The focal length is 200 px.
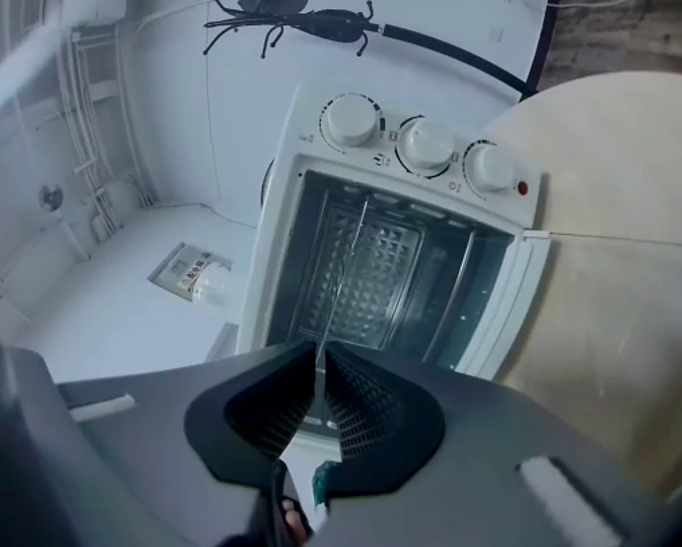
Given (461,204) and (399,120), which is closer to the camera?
(399,120)

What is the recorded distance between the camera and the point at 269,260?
16.4cm

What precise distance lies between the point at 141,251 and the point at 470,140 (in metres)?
2.048

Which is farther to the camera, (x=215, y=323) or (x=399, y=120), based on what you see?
(x=215, y=323)

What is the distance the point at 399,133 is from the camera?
0.446 feet

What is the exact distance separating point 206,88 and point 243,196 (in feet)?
2.925

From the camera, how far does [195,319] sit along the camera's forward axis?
108.1 cm

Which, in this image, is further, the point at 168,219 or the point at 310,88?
the point at 168,219

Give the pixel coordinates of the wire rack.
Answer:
(344, 270)

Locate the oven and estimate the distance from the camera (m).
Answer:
(400, 258), 0.415 m

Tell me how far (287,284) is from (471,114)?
1393 millimetres

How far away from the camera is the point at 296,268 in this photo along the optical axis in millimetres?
207

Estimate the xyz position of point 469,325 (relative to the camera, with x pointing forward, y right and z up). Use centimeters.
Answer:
(21.6, 14.6, -6.2)

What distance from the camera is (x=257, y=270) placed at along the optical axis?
165 millimetres

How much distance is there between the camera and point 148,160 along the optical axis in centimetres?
127.5

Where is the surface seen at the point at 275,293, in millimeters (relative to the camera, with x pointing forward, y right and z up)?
(181, -59, -19)

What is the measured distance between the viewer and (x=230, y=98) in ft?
3.085

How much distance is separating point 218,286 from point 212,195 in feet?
5.920

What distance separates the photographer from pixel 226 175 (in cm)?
137.1
